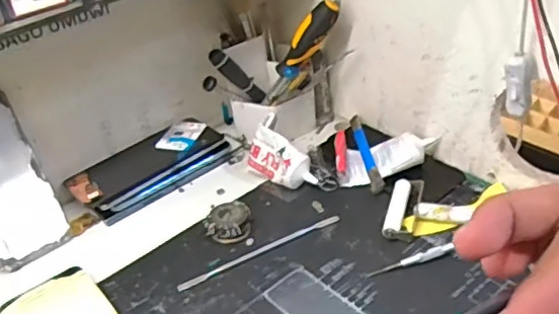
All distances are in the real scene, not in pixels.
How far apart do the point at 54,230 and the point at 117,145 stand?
0.122 m

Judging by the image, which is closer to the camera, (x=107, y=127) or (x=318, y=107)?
(x=107, y=127)

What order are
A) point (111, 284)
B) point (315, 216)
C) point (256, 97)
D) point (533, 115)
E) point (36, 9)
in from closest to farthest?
point (36, 9), point (111, 284), point (315, 216), point (256, 97), point (533, 115)

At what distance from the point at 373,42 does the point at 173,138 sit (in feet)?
0.818

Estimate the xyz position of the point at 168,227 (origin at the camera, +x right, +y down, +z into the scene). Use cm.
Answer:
(-11.3, 7.2, 59.3)

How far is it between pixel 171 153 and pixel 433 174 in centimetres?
28.7

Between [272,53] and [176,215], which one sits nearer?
[176,215]

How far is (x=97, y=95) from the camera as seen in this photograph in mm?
627

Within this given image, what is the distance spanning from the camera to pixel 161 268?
0.548m

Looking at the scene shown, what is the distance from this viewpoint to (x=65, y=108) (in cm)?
60.5

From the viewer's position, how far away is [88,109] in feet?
2.044

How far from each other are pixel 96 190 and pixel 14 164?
0.272ft

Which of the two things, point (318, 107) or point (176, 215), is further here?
point (318, 107)

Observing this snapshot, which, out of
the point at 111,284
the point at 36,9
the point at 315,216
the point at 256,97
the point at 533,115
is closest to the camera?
the point at 36,9

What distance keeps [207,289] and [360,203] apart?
17.6cm

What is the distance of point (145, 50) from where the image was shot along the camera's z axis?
0.650m

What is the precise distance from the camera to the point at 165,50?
0.666 m

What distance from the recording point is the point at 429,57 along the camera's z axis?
58.0cm

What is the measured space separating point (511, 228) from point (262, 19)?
52.9 centimetres

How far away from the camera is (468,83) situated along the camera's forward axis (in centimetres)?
56.0

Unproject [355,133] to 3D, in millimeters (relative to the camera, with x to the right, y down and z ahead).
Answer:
(89, -28, 680)

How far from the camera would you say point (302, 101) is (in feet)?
2.318

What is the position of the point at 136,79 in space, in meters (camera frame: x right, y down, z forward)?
(-0.161, -0.087, 0.655)
